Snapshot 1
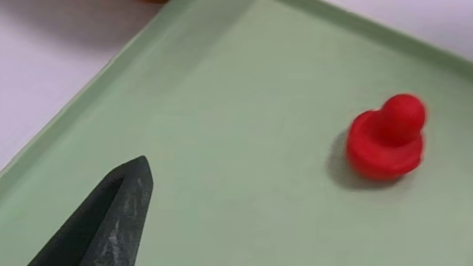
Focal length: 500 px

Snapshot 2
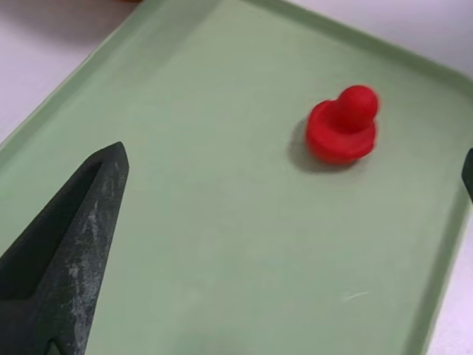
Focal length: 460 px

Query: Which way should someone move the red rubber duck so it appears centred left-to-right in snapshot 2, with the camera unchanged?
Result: left
